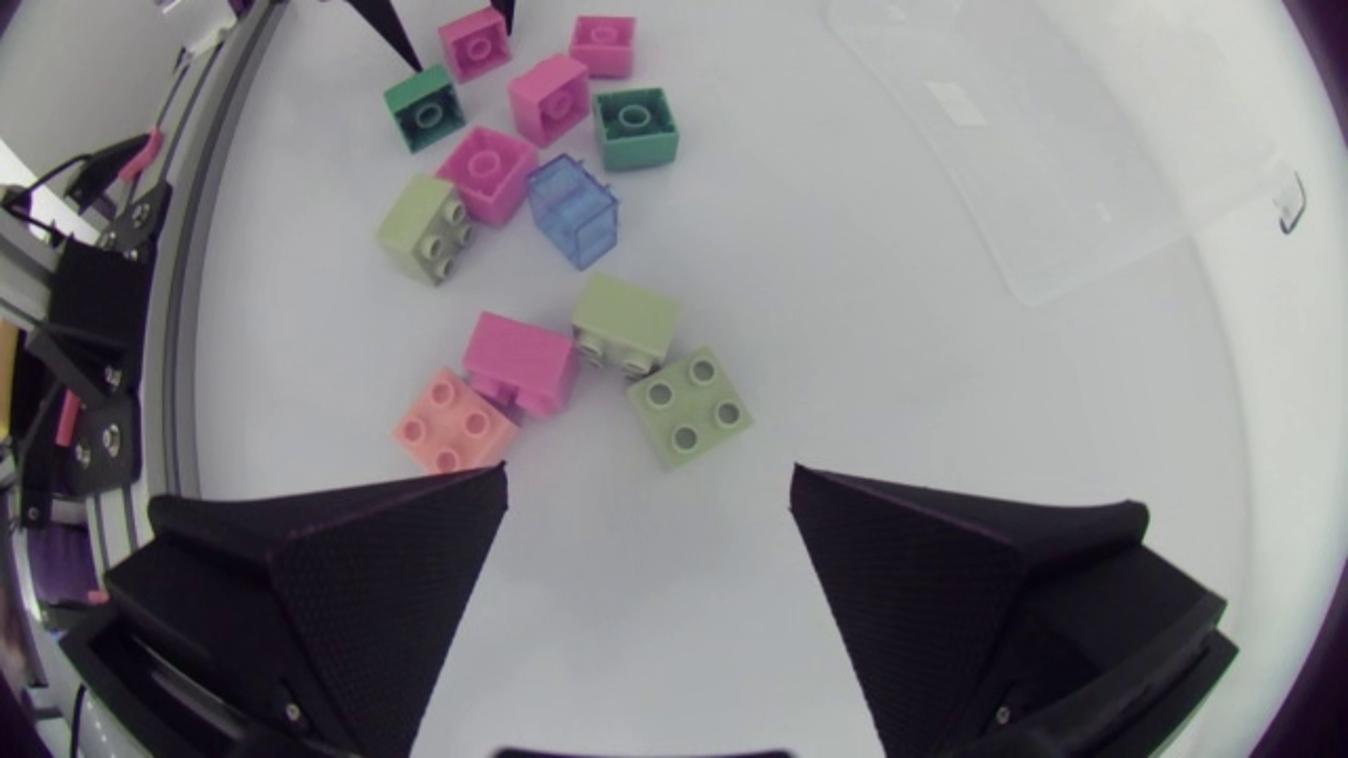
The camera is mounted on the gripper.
Q1. how far away is the magenta brick at <550, 91> from the pale green duplo brick at <685, 399>
[millimeters] A rough figure will do. Number only.
A1. 137

Q2. How wide is the pale green duplo brick at <685, 399> from the gripper's point of view (millimeters)? A rough figure will do. Number only.
A2. 31

Q3. Estimate the distance between the camera and the pale green duplo brick at <685, 399>. [millimeters] A rough figure will do. Number only.
A3. 155

